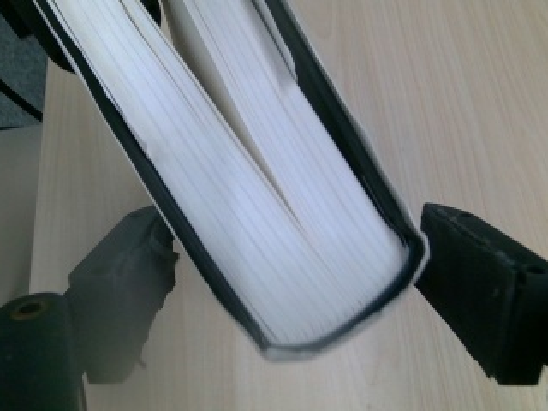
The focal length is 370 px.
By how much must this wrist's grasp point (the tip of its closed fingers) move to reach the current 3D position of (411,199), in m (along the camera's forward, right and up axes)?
(0.200, 0.109, 0.011)

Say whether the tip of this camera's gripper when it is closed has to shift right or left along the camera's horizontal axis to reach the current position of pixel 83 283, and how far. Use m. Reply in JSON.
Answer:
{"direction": "left", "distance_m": 0.040}

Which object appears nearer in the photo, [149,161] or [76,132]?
[149,161]

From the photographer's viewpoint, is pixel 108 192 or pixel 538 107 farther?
pixel 538 107

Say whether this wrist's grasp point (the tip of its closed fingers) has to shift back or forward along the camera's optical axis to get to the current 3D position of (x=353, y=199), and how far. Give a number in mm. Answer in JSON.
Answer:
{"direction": "back", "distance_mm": 21}

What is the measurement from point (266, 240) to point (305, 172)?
0.063 feet

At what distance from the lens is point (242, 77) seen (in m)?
0.090

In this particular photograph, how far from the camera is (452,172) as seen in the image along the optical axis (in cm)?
32.5

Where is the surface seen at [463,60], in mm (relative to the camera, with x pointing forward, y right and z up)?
(361, 181, 139)

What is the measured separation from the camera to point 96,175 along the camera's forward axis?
290 mm

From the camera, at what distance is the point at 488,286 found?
76 millimetres

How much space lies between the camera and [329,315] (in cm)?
9.1

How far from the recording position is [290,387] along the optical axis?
0.853 ft

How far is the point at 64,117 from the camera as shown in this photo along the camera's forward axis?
0.301 meters

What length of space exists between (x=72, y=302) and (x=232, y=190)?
42 mm

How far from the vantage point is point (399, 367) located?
27.2cm

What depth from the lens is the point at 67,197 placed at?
0.282 m

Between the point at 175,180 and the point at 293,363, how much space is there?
0.701 ft

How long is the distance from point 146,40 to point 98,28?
0.013 metres

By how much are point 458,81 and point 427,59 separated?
1.40 inches

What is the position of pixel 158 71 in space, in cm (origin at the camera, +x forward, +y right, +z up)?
(9.1, -2.9, 3.3)

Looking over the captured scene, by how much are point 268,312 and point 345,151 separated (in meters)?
0.043

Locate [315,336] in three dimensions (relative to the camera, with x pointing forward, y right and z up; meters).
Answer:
(0.091, 0.010, -0.032)

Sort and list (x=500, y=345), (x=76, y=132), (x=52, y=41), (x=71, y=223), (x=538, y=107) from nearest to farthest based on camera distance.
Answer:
(x=500, y=345) < (x=52, y=41) < (x=71, y=223) < (x=76, y=132) < (x=538, y=107)

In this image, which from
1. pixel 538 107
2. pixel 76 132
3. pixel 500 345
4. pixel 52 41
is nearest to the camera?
pixel 500 345

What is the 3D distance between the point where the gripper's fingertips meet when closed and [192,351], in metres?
0.187

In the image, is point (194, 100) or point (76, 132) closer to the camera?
point (194, 100)
